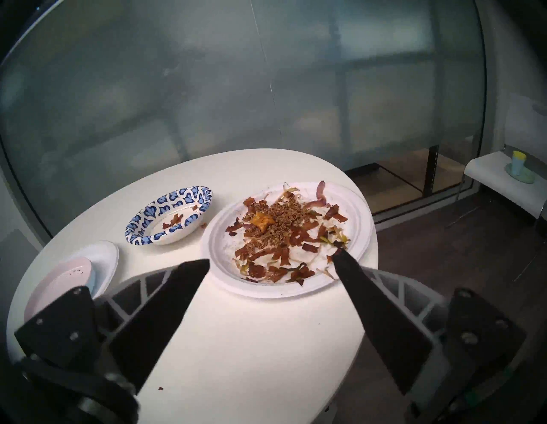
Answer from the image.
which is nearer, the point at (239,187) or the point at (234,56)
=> The point at (239,187)
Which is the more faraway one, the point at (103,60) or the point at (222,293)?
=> The point at (103,60)
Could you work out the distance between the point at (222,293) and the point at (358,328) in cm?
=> 16.3 cm
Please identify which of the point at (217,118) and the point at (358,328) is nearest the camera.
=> The point at (358,328)
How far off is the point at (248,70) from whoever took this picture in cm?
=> 75.5 cm
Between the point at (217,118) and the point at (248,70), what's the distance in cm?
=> 22.3 cm
